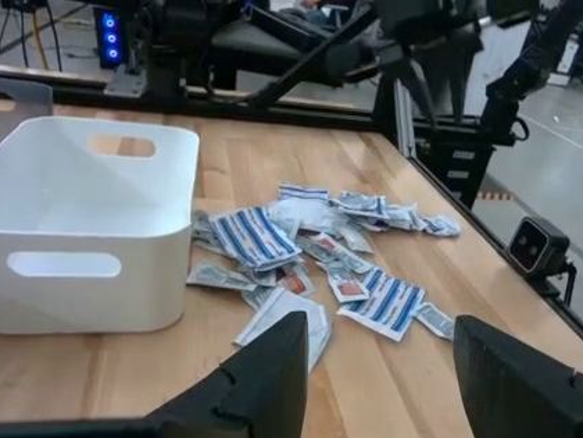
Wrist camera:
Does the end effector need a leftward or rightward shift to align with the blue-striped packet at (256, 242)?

Hmm, left.

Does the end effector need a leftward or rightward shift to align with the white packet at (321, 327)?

Hmm, left.

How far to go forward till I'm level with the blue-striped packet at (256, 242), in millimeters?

Looks like 289 millimeters.

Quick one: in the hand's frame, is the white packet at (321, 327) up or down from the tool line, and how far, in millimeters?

The gripper's vertical error to the white packet at (321, 327), expressed in its own frame, is 115 millimeters down.

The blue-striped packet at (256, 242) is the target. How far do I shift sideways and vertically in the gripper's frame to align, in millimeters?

Go 92 millimeters to the left and 73 millimeters down.

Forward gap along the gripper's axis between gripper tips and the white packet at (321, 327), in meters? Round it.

About 0.21 meters, forward only.

